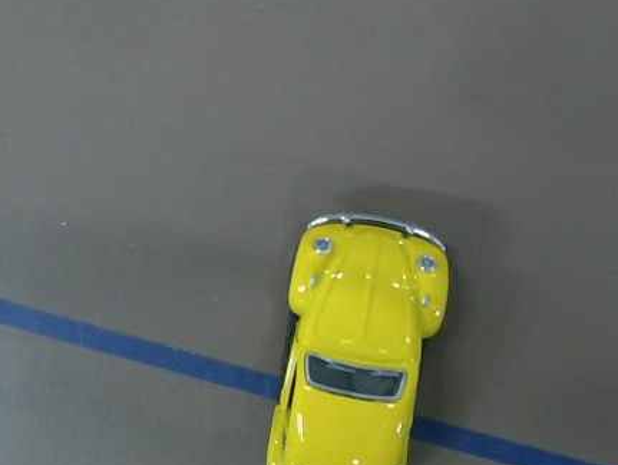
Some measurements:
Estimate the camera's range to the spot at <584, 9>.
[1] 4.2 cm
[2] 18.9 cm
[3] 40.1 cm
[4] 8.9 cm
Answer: [2]
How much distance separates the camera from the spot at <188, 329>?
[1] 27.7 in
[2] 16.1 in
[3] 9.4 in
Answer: [3]
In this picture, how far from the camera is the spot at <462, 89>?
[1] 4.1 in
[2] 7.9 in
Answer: [2]
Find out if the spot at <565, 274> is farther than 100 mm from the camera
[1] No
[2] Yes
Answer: [2]
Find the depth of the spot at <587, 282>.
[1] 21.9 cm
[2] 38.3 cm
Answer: [1]
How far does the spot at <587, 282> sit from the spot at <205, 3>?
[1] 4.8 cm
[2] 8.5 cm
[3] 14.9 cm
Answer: [3]
